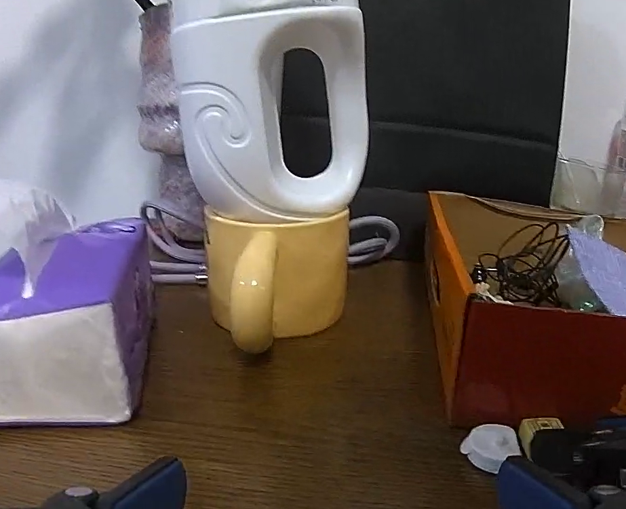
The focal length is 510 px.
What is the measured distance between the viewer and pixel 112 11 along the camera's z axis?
1.767 feet

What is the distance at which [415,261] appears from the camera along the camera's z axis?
1.474 ft

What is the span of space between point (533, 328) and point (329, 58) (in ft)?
0.647

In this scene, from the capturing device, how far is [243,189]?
288 millimetres

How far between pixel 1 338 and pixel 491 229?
0.369 m

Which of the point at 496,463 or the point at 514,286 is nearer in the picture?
the point at 496,463

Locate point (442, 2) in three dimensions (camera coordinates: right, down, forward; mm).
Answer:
(109, -227, 400)

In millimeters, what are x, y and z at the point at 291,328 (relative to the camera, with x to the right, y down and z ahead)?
(-14, 46, 313)

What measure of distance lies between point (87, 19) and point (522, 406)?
0.627 meters

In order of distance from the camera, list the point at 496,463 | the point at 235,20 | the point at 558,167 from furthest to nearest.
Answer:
the point at 558,167
the point at 235,20
the point at 496,463

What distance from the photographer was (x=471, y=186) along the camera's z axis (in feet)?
1.443

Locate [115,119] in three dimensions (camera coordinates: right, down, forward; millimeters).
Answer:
(-243, -174, 583)

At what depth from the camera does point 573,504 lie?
8.7 cm

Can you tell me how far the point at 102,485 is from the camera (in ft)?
0.625

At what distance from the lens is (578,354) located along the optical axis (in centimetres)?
20.8

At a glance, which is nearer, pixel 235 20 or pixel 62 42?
pixel 235 20

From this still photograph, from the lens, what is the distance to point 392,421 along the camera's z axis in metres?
0.239

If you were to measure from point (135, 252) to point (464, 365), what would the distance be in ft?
0.610

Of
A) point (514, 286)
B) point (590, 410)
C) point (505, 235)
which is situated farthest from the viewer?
point (505, 235)

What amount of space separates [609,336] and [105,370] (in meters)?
0.234

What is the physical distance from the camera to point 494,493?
189mm

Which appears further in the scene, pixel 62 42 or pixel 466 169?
pixel 62 42

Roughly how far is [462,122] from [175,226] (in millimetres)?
283
